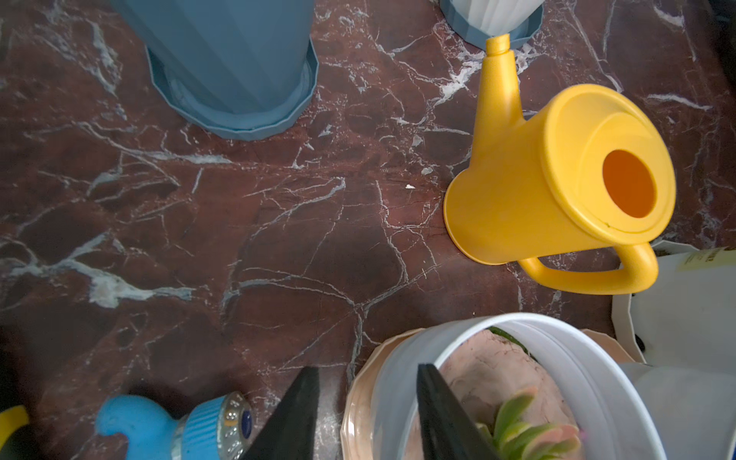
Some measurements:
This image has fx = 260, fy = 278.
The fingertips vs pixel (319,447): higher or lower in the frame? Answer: higher
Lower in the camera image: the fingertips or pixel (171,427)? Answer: pixel (171,427)
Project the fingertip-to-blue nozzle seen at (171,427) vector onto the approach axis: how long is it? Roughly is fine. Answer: 0.03 m
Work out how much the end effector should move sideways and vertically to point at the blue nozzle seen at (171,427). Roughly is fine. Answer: left by 0.12 m; down by 0.08 m
